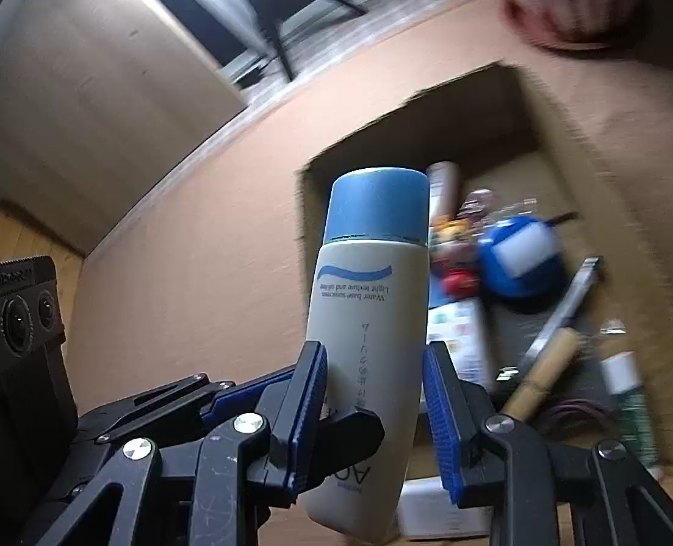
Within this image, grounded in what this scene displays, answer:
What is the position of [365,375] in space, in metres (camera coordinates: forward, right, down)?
(0.115, 0.009, 0.032)

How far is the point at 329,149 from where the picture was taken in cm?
25.3

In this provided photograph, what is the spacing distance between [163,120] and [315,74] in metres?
0.256

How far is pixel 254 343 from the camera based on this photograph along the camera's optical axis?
0.322 meters

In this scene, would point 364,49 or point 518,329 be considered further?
point 364,49

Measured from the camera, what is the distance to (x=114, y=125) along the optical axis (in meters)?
0.504

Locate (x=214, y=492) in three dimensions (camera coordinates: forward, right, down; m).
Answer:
(0.059, -0.024, 0.041)

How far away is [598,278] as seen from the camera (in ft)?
0.579

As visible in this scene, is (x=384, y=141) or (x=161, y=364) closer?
(x=384, y=141)

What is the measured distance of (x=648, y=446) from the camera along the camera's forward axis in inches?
4.68

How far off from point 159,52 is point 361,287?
50.6 centimetres

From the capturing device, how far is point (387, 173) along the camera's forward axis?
0.425ft

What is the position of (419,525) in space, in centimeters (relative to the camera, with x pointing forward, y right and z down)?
(16.6, 4.1, 13.7)

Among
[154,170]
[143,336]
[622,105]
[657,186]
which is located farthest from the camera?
[154,170]

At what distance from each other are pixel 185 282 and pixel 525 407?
38.4 centimetres

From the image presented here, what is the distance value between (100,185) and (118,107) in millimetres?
178

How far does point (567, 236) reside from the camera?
19.5 cm

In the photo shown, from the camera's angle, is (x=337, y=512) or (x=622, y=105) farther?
(x=622, y=105)

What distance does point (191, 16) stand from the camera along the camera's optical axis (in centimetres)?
47.4

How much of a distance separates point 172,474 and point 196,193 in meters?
0.474

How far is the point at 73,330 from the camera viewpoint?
2.160 feet

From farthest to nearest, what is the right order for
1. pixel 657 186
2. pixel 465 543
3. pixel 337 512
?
pixel 657 186
pixel 465 543
pixel 337 512

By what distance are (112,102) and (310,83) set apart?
32.6 cm
